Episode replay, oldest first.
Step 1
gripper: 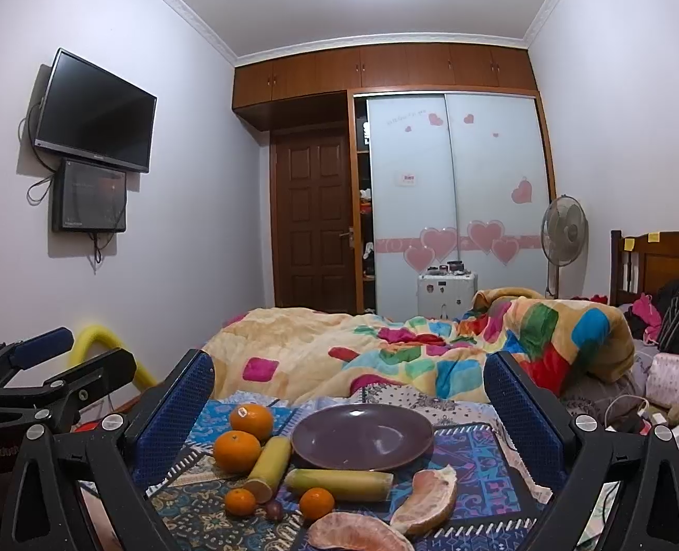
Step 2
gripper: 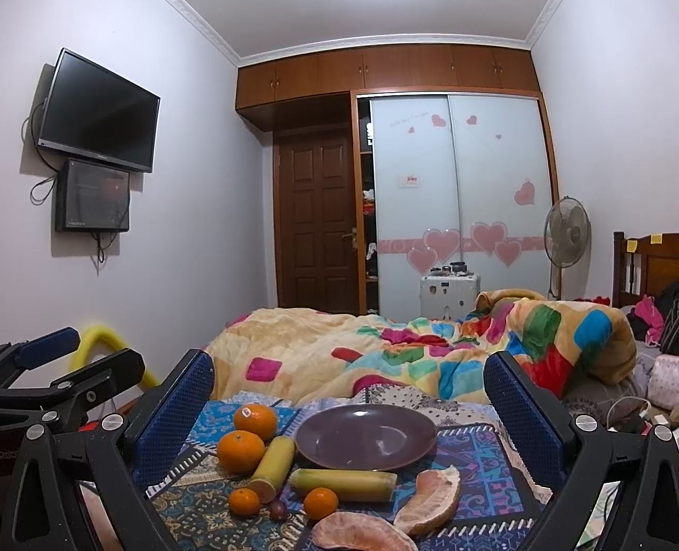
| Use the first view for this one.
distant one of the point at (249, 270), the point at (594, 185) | the point at (249, 270) |
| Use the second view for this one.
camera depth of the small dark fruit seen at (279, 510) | 26 cm |
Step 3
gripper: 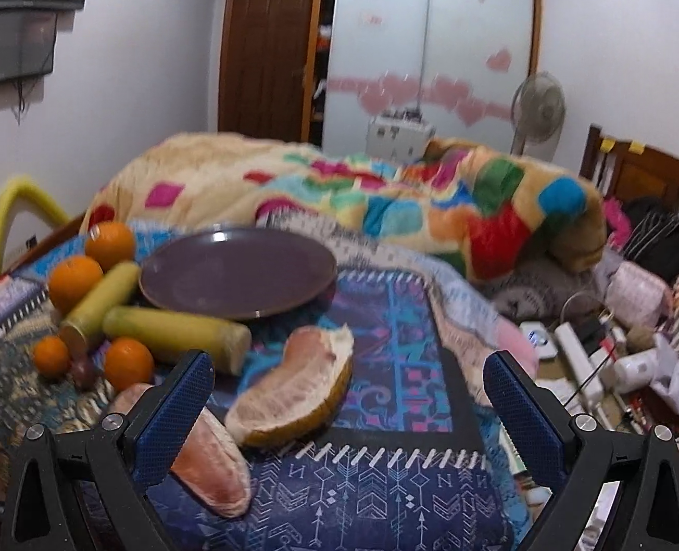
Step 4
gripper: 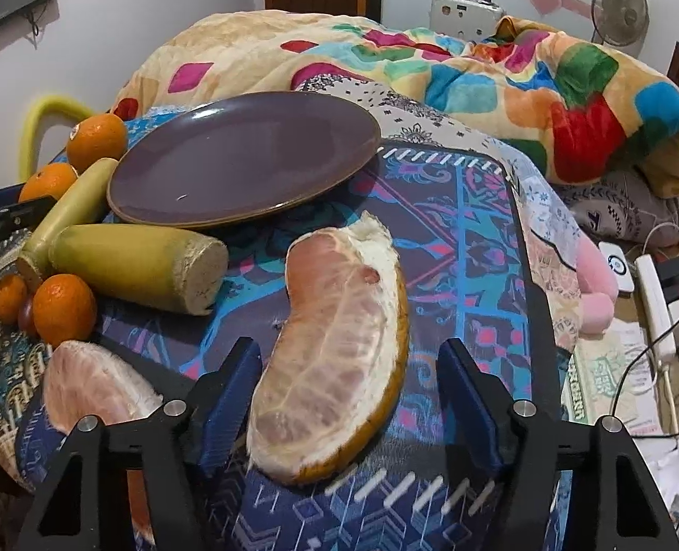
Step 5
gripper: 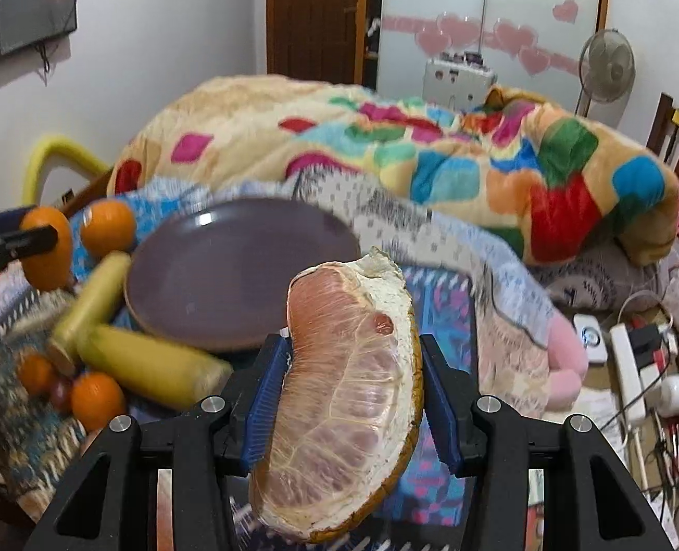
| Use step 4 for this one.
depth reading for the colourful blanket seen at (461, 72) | 45 cm |
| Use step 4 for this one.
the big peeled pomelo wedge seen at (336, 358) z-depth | 10 cm |
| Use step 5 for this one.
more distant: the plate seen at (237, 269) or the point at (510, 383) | the point at (510, 383) |
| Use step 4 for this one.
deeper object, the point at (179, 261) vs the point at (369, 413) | the point at (179, 261) |
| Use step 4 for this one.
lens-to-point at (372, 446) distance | 10 cm |
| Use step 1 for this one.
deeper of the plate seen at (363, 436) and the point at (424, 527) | the plate seen at (363, 436) |
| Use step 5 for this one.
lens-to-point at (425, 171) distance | 52 cm |
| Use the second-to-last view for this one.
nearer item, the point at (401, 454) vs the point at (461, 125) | the point at (401, 454) |
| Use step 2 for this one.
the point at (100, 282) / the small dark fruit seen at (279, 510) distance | 140 cm |
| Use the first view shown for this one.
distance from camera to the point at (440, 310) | 190 cm |
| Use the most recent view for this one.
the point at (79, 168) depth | 103 cm |
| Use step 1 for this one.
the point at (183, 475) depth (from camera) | 32 cm |
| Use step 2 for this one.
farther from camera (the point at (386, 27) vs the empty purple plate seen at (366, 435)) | the point at (386, 27) |
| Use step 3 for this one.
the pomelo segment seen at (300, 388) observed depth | 18 cm |
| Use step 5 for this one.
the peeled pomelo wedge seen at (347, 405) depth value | 9 cm |
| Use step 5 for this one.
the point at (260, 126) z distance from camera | 59 cm |
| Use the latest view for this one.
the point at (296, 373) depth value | 10 cm |
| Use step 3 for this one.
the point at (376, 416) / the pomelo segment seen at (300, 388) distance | 5 cm |
